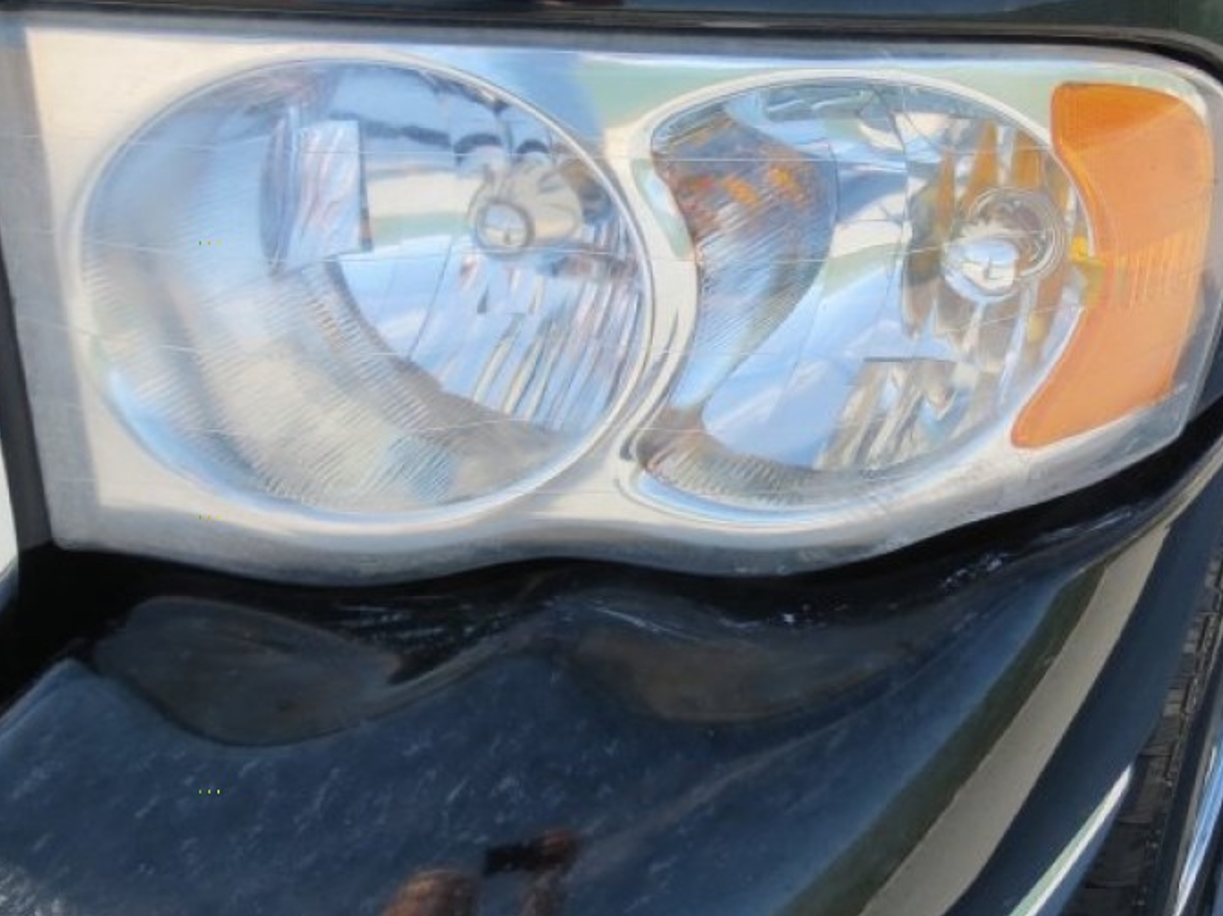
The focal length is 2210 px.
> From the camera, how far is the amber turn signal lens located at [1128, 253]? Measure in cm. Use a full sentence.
The distance between the lens and the amber turn signal lens located at [1128, 253] is 87.5 centimetres.
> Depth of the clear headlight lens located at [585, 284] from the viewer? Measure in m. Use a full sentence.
In this image, the depth of the clear headlight lens located at [585, 284] is roughly 0.863 metres.
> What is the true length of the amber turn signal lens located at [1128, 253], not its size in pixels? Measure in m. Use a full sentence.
The true length of the amber turn signal lens located at [1128, 253], not its pixel size, is 0.136 metres.
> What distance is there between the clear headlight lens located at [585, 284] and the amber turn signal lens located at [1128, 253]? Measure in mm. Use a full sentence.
The amber turn signal lens located at [1128, 253] lies at a distance from the clear headlight lens located at [585, 284] of about 215 millimetres.
